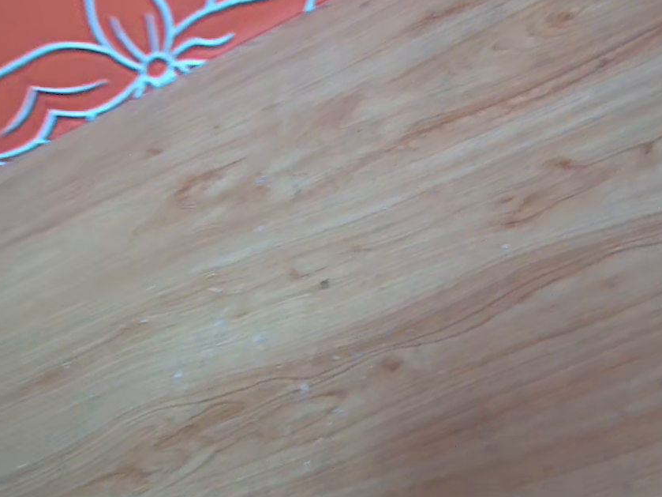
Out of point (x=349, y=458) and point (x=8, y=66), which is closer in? Point (x=349, y=458).
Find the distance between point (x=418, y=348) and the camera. 264 mm.
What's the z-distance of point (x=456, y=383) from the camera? 248 mm.
